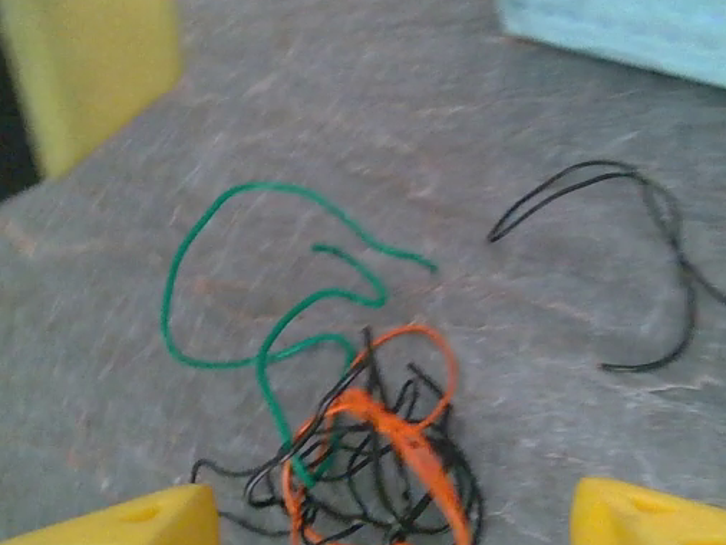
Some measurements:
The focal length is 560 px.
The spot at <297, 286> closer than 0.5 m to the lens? Yes
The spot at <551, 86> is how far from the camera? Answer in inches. Around 10.5 in.
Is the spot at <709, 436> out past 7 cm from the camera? Yes
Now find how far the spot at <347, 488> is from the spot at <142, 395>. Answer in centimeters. 12.0 cm or so.
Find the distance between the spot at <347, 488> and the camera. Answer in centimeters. It's 20.6 cm away.
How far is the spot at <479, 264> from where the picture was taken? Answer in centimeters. Somewhere near 23.2 cm.
